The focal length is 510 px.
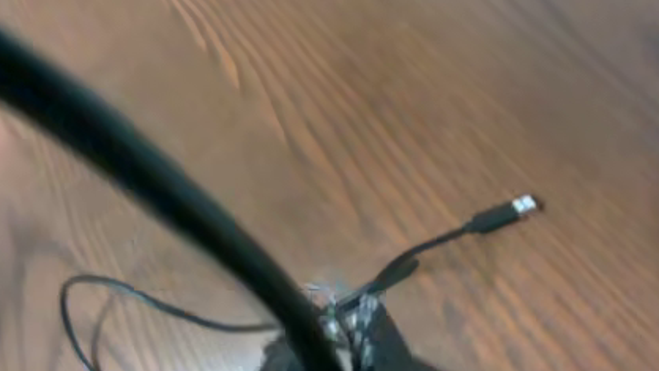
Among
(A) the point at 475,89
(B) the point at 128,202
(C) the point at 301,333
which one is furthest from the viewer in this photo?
(B) the point at 128,202

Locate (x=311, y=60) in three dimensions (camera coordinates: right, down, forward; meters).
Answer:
(-0.015, -0.104, 0.424)

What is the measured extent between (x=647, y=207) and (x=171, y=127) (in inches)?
14.06

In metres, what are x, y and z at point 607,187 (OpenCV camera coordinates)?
(0.177, 0.001, 0.323)

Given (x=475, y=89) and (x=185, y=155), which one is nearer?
(x=475, y=89)

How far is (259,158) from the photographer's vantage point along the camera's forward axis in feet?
1.308

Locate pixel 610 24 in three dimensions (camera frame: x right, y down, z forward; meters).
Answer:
(0.206, -0.118, 0.367)

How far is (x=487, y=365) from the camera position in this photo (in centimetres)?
30.1

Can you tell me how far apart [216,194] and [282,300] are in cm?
32.8

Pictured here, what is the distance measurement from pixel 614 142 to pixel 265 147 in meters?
0.246

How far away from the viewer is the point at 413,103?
383mm

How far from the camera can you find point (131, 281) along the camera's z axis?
0.384 m

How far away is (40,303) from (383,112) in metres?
0.303

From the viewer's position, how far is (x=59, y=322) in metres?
0.386

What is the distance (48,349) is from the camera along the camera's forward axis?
380 mm

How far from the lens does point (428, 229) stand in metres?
0.342

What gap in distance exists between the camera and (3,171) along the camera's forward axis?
1.523 ft

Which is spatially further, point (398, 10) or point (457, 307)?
point (398, 10)

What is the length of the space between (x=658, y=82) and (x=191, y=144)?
13.67 inches

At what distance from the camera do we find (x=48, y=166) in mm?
452

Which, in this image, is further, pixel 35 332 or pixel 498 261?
pixel 35 332

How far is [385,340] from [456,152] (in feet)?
0.963

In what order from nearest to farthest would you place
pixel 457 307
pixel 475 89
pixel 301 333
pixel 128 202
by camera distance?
pixel 301 333, pixel 457 307, pixel 475 89, pixel 128 202
